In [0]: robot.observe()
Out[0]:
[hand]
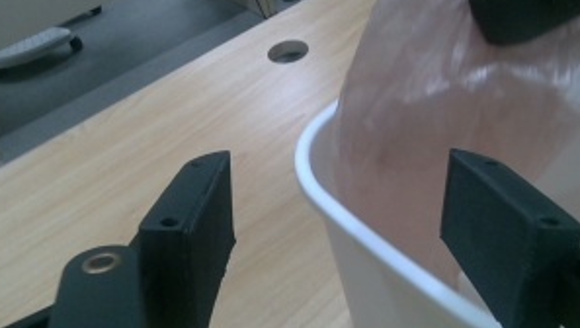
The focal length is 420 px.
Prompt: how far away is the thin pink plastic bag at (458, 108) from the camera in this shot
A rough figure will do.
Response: roughly 13 cm

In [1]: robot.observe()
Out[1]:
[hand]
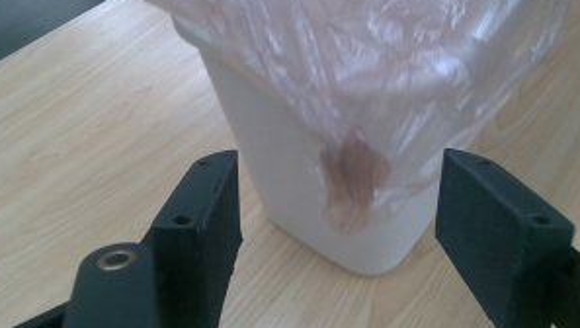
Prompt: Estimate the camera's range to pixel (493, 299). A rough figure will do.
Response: roughly 8 cm

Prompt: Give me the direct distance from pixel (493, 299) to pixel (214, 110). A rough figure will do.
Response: roughly 31 cm

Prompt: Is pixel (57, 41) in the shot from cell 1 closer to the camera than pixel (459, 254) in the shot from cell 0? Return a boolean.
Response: false

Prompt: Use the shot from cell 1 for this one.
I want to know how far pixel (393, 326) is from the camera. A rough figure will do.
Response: roughly 23 cm

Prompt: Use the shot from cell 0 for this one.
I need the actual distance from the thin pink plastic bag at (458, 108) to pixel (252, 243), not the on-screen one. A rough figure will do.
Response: roughly 23 cm

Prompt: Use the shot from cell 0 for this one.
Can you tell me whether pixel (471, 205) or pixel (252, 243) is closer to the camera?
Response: pixel (471, 205)

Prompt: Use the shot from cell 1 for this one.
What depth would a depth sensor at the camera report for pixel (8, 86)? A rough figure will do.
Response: roughly 42 cm

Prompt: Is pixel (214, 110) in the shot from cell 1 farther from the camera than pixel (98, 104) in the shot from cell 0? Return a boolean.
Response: false

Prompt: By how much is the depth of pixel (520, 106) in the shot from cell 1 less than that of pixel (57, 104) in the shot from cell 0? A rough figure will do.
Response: 134 cm

